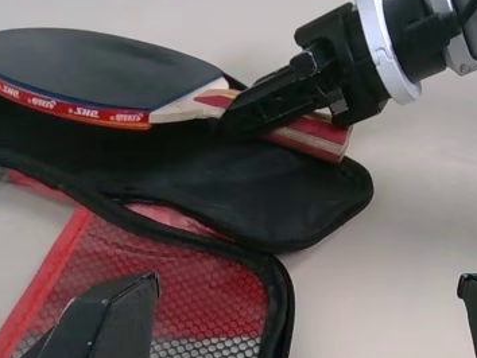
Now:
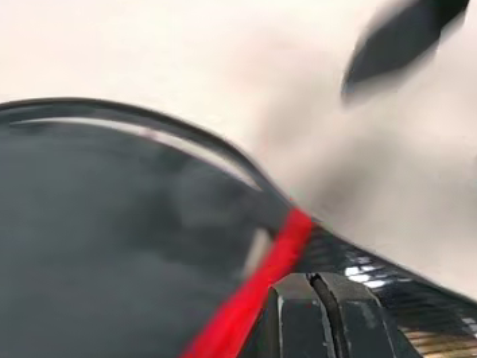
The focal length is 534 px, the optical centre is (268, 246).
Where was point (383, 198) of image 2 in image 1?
[468, 196]
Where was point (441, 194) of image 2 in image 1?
out of view
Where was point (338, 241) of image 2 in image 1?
moved
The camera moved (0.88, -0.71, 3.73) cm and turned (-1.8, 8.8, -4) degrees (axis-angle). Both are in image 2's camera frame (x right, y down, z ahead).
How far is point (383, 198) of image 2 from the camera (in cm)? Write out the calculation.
Match in image 1: (468, 196)
Lens distortion: small
With the camera's turn undone = (468, 196) rotated by (1.8, -8.8, 4) degrees = (383, 192)
Disparity in y = 192 - 198 = -6 px, too small to triangulate
Depth by eye ≈ 29.4 cm
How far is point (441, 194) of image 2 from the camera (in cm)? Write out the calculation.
Match in image 1: out of view, so can't triangulate
Depth by eye ≈ 30.6 cm
